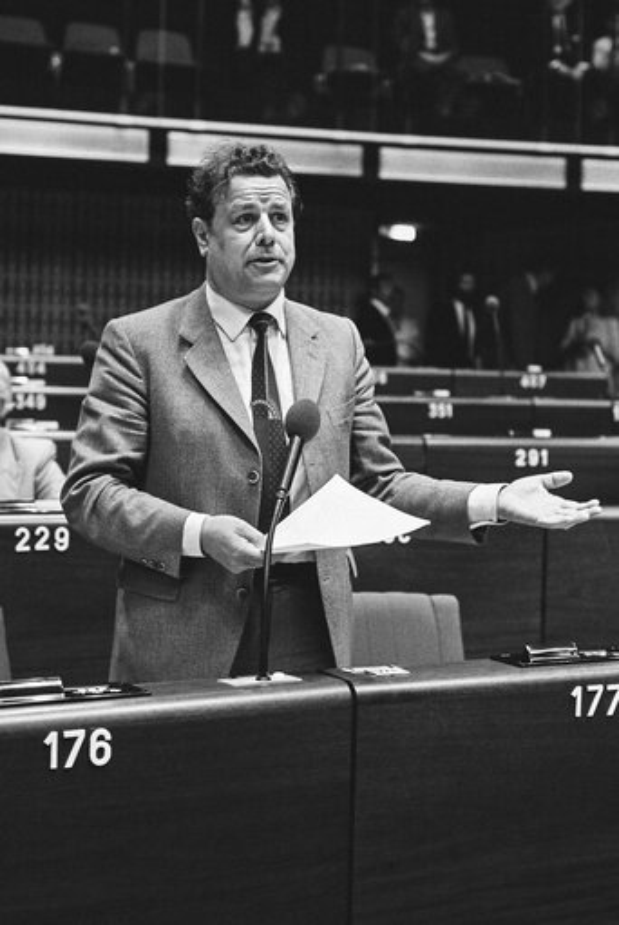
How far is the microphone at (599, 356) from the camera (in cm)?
1326.2
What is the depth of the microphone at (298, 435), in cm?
187.6
